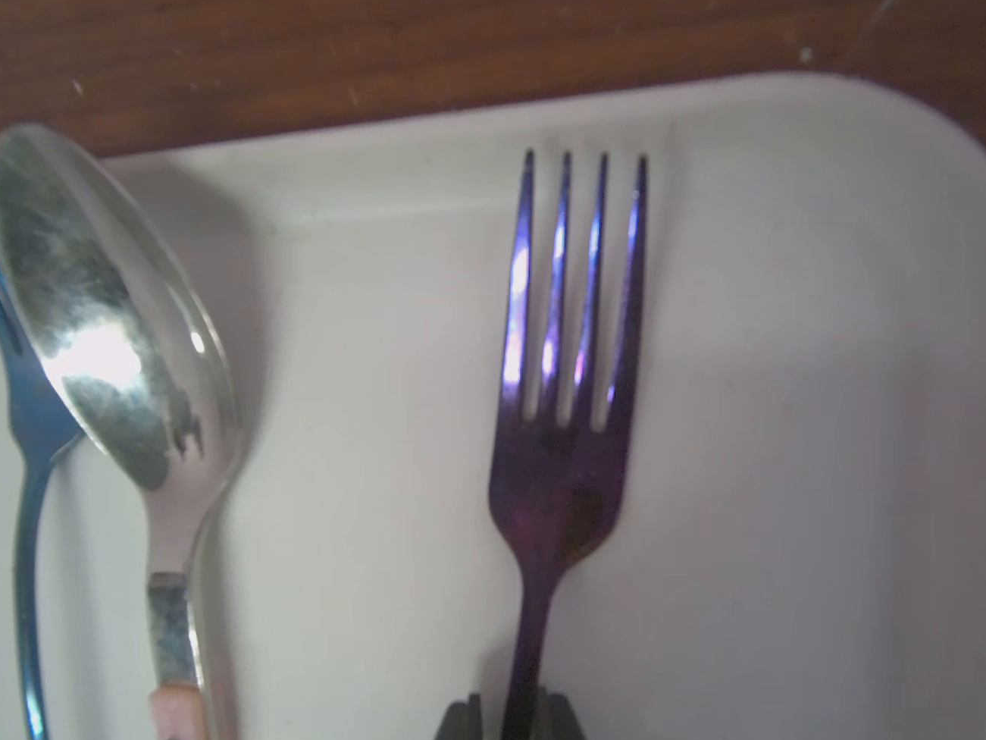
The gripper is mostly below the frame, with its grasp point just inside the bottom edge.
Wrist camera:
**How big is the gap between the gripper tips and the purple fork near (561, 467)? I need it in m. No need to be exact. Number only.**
0.05

